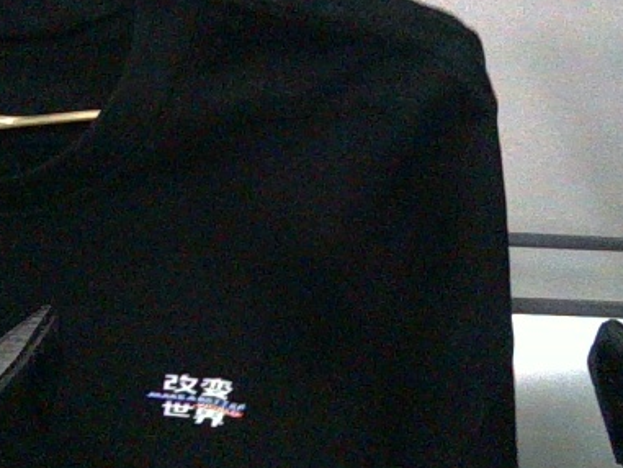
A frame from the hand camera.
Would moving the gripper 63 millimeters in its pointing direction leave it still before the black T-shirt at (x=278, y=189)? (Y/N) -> Y
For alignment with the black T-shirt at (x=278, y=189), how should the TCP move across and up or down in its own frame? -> 4 millimeters to the left, 43 millimeters down
